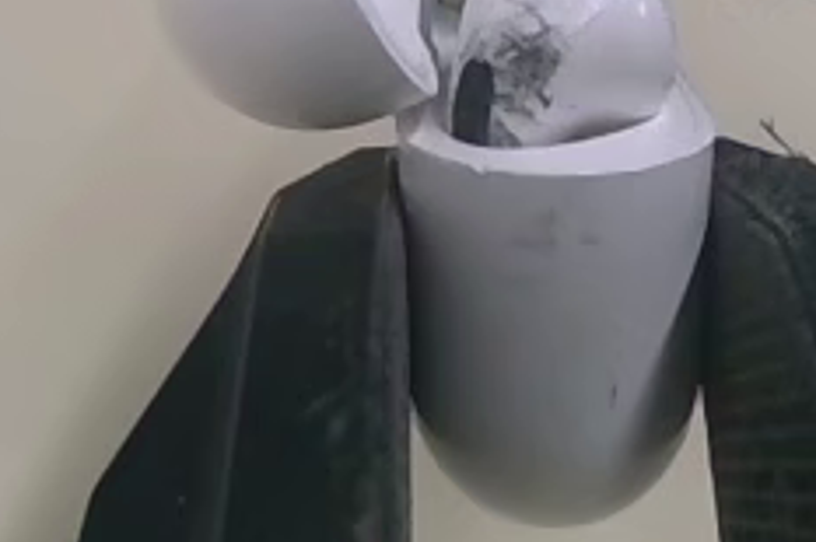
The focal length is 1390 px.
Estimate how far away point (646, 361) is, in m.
0.085
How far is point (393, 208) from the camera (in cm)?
8.7
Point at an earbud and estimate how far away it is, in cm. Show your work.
Pixel: (565, 57)
Edges: (460, 40), (674, 40)
Span in pixels = 674 - 460 = 214 px
Actual span ~ 1.3 cm
Distance = focal length * actual span / span in pixels = 1390 * 1.3 / 214 = 8.4 cm
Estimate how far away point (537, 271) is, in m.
0.082
